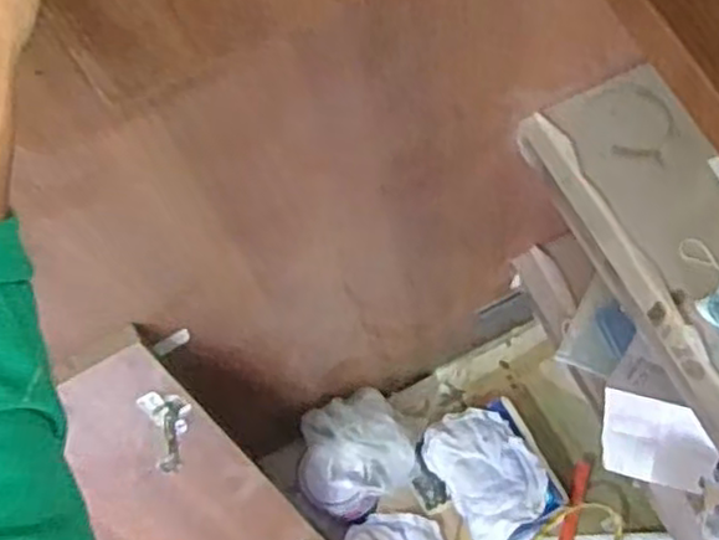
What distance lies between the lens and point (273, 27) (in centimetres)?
59.0

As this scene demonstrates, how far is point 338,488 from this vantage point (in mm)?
1104

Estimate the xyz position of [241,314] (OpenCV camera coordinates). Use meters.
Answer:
(-0.119, 0.051, 0.921)

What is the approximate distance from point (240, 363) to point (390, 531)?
334 mm

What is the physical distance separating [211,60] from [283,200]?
204mm

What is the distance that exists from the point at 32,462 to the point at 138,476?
532 mm

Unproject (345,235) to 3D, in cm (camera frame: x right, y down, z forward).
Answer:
(-1.0, -3.1, 86.9)

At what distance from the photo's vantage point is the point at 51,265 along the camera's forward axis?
2.393ft

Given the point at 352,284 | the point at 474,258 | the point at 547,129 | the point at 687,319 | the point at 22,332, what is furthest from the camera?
the point at 474,258

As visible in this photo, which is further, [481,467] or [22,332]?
[481,467]

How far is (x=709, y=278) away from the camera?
74.1cm

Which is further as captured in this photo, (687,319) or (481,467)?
(481,467)

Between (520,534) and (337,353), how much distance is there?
1.118 feet

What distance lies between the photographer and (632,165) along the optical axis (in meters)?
0.809

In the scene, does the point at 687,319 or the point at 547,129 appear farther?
the point at 547,129

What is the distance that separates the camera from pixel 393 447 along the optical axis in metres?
1.095

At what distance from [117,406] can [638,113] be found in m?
0.586

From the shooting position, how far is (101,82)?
1.871 feet

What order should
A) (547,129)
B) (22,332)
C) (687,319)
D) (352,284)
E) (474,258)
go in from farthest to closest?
(474,258) → (352,284) → (547,129) → (687,319) → (22,332)

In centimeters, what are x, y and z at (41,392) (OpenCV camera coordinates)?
(-14.2, 5.8, 40.8)

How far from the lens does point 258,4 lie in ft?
1.853

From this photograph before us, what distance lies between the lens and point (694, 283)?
74.1cm

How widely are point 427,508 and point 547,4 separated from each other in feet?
2.278
